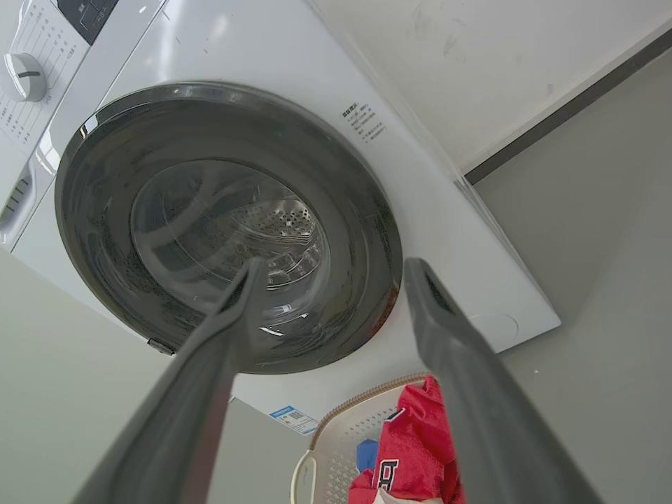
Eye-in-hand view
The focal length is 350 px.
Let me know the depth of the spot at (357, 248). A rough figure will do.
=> 18 inches
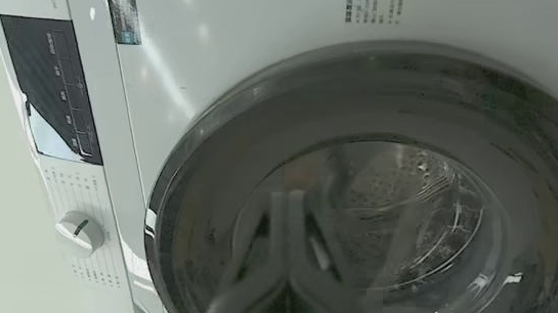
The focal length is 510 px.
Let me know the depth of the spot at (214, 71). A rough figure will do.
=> 18 inches
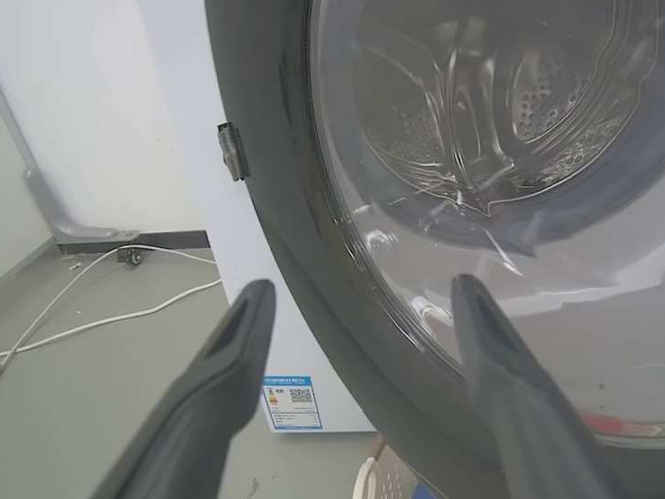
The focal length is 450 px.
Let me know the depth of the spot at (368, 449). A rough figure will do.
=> 25 inches
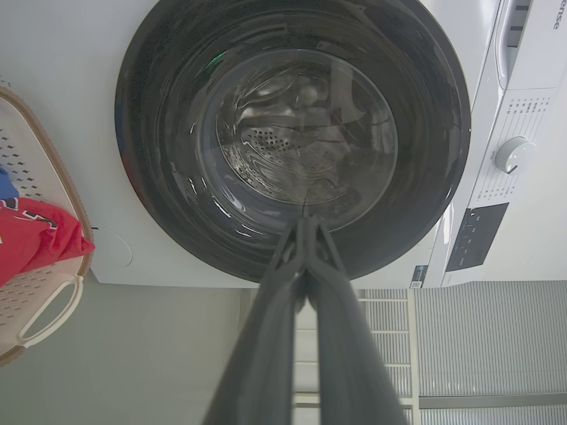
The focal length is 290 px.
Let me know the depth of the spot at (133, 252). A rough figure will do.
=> 24 inches
